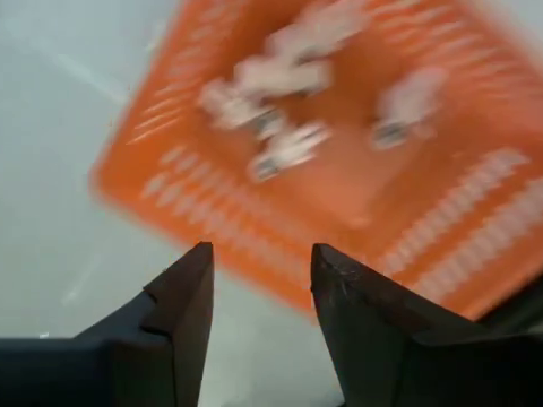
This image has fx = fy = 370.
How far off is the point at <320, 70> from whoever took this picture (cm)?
approx. 15.2 cm
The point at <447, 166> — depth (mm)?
approx. 180 mm
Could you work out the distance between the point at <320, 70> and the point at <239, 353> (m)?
approx. 0.184 m
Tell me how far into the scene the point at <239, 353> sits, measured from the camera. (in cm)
approx. 24.4 cm
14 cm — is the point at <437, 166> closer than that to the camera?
no
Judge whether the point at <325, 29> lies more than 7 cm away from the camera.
yes
